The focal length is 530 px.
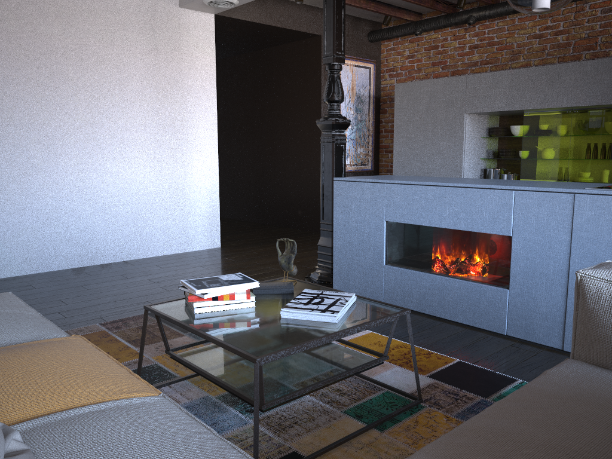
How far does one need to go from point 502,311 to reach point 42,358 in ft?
7.61

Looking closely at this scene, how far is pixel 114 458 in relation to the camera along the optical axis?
1055 mm

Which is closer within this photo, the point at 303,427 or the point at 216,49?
the point at 303,427

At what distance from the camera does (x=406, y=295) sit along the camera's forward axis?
11.3 feet

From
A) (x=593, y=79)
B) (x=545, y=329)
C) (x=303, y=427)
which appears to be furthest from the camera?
(x=593, y=79)

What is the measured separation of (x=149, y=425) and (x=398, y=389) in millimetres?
1270

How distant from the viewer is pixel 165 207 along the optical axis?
17.3ft

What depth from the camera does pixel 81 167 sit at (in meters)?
4.70

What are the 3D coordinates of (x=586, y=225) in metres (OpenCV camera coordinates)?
(1.36, -0.04, 2.57)

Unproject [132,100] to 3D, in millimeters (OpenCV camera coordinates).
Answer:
(-1617, -1237, 4937)

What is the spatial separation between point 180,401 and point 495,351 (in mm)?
1608

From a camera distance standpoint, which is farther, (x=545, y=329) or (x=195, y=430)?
(x=545, y=329)

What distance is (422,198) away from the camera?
10.7 feet

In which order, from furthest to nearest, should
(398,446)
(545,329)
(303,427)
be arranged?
(545,329), (303,427), (398,446)

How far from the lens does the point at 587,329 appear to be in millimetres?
1656

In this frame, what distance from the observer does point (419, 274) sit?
3345 mm

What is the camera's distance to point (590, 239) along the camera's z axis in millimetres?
2564

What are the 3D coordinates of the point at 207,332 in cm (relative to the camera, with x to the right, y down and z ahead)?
(-34, 34, 183)

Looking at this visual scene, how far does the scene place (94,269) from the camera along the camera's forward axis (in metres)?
4.70

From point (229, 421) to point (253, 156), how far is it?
5948 millimetres

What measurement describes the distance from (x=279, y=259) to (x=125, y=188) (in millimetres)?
2986

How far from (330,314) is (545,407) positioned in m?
0.80

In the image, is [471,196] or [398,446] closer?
[398,446]
